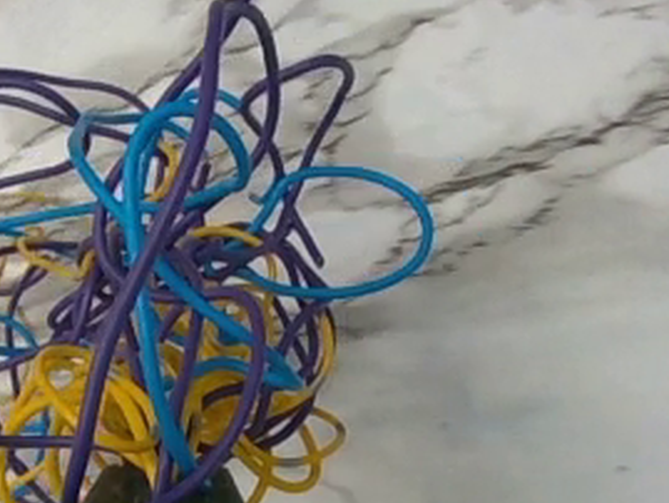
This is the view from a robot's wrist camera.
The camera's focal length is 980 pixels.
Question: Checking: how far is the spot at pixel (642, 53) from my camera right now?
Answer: 0.238 metres

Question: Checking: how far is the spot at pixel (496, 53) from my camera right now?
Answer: 0.250 metres

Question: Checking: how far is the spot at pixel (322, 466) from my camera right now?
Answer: 0.220 metres

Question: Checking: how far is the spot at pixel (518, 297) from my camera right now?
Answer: 0.223 metres

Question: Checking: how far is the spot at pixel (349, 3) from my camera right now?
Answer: 0.270 metres

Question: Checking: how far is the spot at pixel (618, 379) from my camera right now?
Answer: 0.209 metres

